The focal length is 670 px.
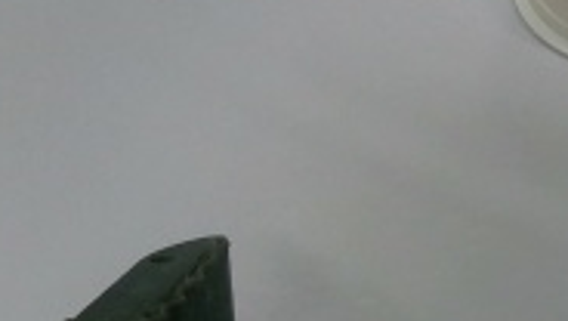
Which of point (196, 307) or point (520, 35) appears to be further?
point (520, 35)

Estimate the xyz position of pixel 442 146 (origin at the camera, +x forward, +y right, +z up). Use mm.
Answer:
(136, 33, 3)

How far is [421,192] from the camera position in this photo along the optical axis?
0.429 ft

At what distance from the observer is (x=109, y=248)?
0.137 metres

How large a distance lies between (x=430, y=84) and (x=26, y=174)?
0.087 meters

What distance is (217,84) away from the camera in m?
0.157

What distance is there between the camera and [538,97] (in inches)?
5.45

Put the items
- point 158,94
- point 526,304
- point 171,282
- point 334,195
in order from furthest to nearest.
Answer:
point 158,94 > point 334,195 > point 526,304 > point 171,282

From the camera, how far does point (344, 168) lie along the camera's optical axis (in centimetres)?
13.8

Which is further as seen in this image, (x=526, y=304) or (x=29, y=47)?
(x=29, y=47)

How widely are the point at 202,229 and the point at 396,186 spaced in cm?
3.9

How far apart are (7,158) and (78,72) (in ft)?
0.084

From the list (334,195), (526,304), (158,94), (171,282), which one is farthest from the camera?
(158,94)

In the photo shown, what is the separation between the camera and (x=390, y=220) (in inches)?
5.06

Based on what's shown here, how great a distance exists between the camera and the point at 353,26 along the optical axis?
0.160m

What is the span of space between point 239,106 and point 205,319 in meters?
0.075

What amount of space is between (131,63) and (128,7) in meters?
0.019

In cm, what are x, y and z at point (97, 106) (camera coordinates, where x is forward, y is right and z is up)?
(16.0, -4.0, 1.1)

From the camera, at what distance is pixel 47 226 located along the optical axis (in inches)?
5.65

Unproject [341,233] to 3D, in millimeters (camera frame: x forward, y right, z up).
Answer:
(129, 11, -14)

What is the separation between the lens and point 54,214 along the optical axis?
145 millimetres

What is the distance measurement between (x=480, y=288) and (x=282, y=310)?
0.036 m

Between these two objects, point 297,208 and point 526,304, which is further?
point 297,208
